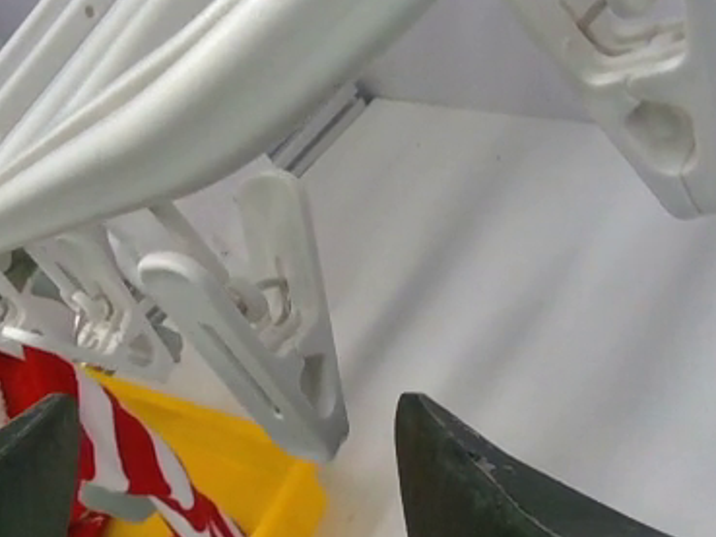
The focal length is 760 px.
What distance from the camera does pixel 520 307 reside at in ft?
2.03

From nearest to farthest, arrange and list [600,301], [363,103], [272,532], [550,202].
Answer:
[272,532] < [600,301] < [550,202] < [363,103]

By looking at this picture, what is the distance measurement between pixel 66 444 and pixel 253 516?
0.48 metres

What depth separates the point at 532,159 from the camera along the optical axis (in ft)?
2.42

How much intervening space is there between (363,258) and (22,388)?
19.52 inches

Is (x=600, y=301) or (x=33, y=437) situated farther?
(x=600, y=301)

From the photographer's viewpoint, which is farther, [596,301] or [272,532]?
[596,301]

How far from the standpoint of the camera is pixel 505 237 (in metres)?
0.68

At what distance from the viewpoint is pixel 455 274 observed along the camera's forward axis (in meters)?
0.68

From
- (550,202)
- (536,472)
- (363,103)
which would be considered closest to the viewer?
(536,472)

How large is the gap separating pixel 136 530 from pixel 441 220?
39.3 cm

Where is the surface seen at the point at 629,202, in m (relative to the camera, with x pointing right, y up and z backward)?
(0.217, 0.052, -0.650)

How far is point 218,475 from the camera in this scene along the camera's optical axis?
2.035 ft

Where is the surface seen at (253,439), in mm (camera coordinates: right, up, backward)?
(-79, -128, -560)

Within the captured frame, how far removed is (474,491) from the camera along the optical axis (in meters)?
0.10

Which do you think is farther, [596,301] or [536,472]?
[596,301]

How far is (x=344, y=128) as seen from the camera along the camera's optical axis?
0.92 metres

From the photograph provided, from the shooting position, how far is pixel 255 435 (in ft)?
1.83

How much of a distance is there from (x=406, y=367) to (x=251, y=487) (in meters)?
0.16

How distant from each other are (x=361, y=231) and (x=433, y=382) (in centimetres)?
21.8

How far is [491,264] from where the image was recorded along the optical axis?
2.184ft

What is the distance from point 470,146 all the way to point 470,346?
0.850 feet

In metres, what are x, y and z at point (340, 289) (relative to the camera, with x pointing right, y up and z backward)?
(-0.018, -0.021, -0.725)
